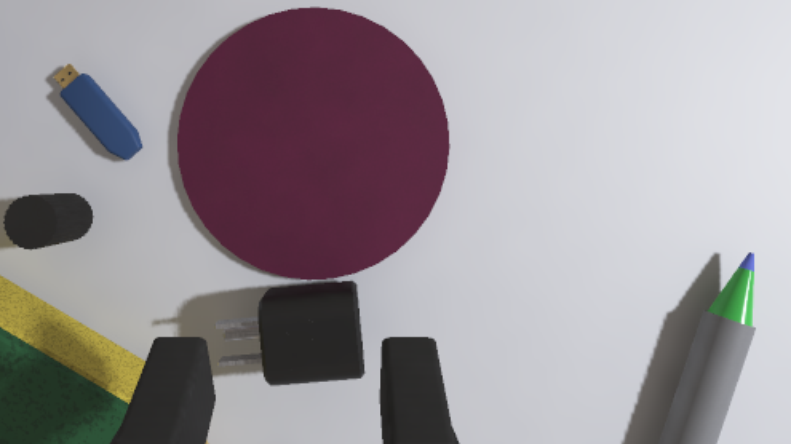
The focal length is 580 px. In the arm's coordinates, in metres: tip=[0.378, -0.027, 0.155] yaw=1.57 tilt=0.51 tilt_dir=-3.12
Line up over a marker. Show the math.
Marker: at (710, 374)
Spot straight below the gripper: (316, 296)
Error right in the image ~ 0.134 m
Error up in the image ~ -0.029 m
Image right, in the arm's axes = (cos(yaw), sin(yaw)) = (cos(1.57), sin(1.57)) = (0.001, 1.000)
Image up, in the arm's axes = (-sin(yaw), cos(yaw)) = (-1.000, 0.001)
Move = error right * image right + error up * image up = 0.134 * (0.001, 1.000) + (-0.029) * (-1.000, 0.001) = (0.029, 0.134) m
Goal = tip + move = (0.378, -0.027) + (0.029, 0.134) = (0.407, 0.107) m
Distance to move = sqrt(0.029**2 + 0.134**2) = 0.137 m
Lined up to begin with (within 0.02 m)? 0.137 >= 0.02, so no
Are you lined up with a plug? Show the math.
Plug: at (302, 334)
Spot straight below the gripper: (316, 296)
Error right in the image ~ -0.004 m
Error up in the image ~ -0.012 m
Image right, in the arm's axes = (cos(yaw), sin(yaw)) = (cos(1.57), sin(1.57)) = (0.001, 1.000)
Image up, in the arm's axes = (-sin(yaw), cos(yaw)) = (-1.000, 0.001)
Move = error right * image right + error up * image up = -0.004 * (0.001, 1.000) + (-0.012) * (-1.000, 0.001) = (0.012, -0.004) m
Goal = tip + move = (0.378, -0.027) + (0.012, -0.004) = (0.390, -0.031) m
Distance to move = sqrt(0.012**2 + (-0.004)**2) = 0.013 m
Lined up (within 0.02 m)? 0.013 < 0.02, so yes
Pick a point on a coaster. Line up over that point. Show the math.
Coaster: at (314, 142)
Spot straight below the gripper: (316, 296)
Error right in the image ~ -0.002 m
Error up in the image ~ 0.052 m
Image right, in the arm's axes = (cos(yaw), sin(yaw)) = (cos(1.57), sin(1.57)) = (0.001, 1.000)
Image up, in the arm's axes = (-sin(yaw), cos(yaw)) = (-1.000, 0.001)
Move = error right * image right + error up * image up = -0.002 * (0.001, 1.000) + 0.052 * (-1.000, 0.001) = (-0.052, -0.002) m
Goal = tip + move = (0.378, -0.027) + (-0.052, -0.002) = (0.326, -0.029) m
Distance to move = sqrt((-0.052)**2 + (-0.002)**2) = 0.052 m
Lined up to begin with (within 0.02 m)? 0.052 >= 0.02, so no
